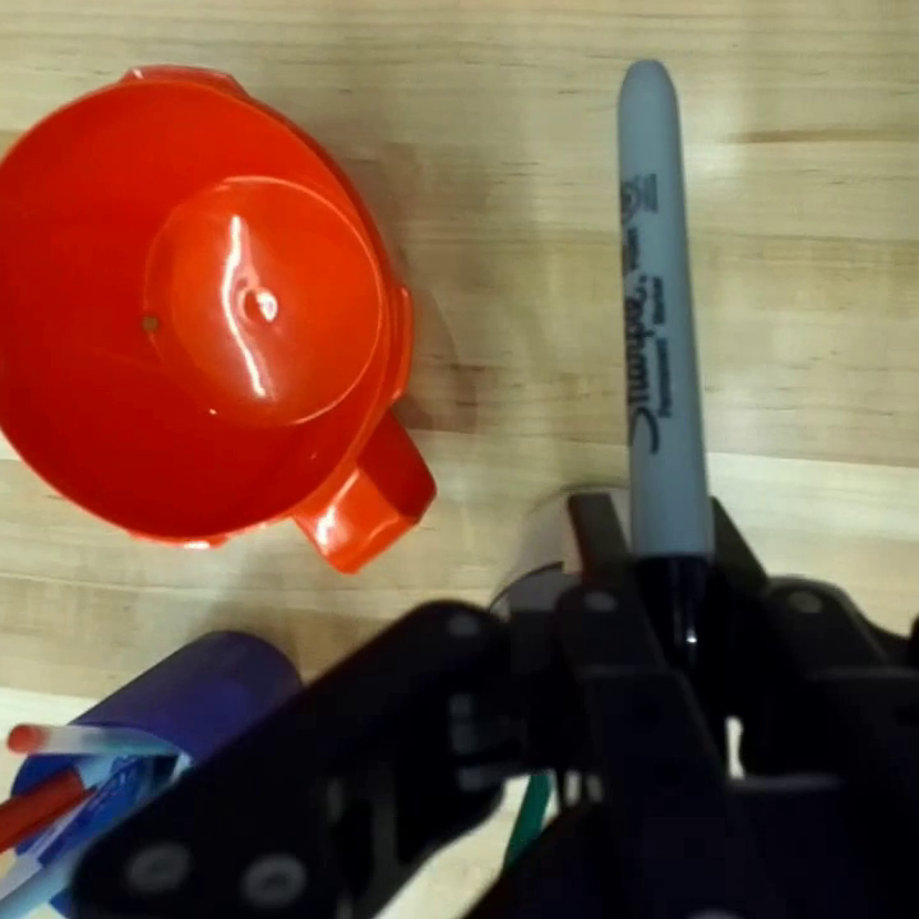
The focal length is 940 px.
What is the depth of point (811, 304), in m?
0.327
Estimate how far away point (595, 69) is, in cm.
32.1
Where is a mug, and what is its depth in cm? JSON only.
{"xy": [58, 319], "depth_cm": 32.2}
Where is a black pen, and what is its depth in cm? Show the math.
Position in the image: (666, 308)
Opposite edges: (627, 406), (700, 400)
Apparent span = √((700 - 627)² + (406 - 400)²) = 73 px
Actual span ≈ 1.3 cm
Depth = focal length × actual span / apparent span = 940 × 1.3 / 73 = 16.7 cm
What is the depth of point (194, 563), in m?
0.388
